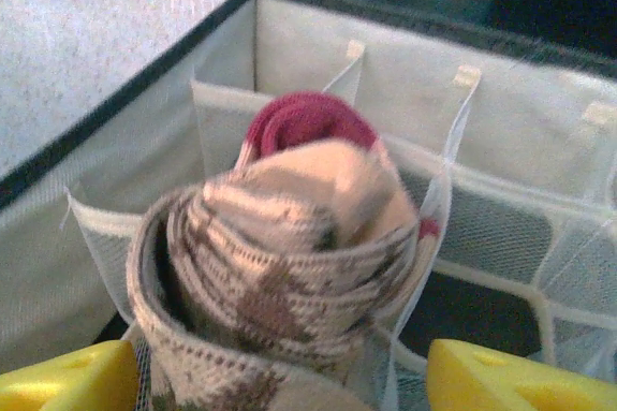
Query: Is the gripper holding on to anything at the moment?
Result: No, nothing yet
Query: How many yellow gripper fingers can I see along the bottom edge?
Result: There are two yellow fingers in view.
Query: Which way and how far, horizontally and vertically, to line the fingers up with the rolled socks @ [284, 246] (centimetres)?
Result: right: 0.1 centimeters, up: 2.2 centimeters
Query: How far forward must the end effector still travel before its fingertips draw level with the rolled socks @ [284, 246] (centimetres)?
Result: 1.3 centimeters
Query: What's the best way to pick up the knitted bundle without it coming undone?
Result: Squeeze it gently from both sides around its middle and lift it straight up so that it stays rolled.
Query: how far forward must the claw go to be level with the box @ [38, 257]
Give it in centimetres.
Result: 5.1 centimeters
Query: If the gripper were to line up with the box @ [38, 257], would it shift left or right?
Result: left
